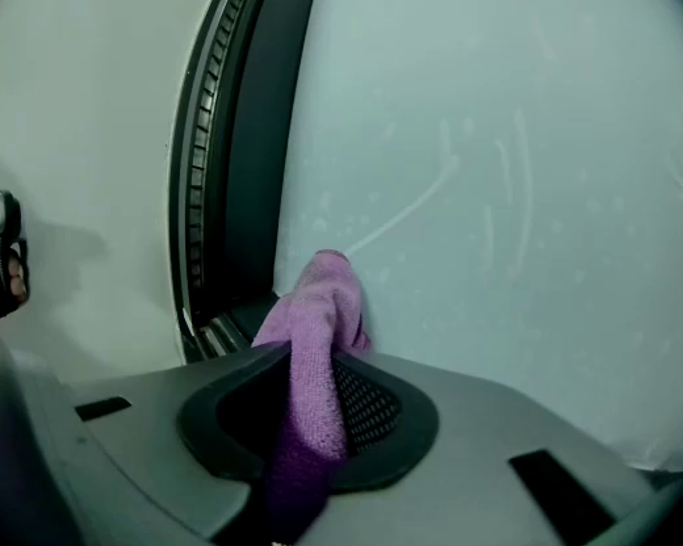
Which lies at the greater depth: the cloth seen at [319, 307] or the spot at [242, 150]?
spot at [242, 150]
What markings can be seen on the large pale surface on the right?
It has whitish streaks and small faint spots on it.
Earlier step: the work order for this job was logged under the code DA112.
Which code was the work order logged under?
The work order was logged under the code DA112.
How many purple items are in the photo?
There is one purple item in the photo.
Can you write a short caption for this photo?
A gripper holds a purple cloth near a pale, smudged surface with a dark edge.
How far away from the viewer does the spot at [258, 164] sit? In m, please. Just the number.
0.147
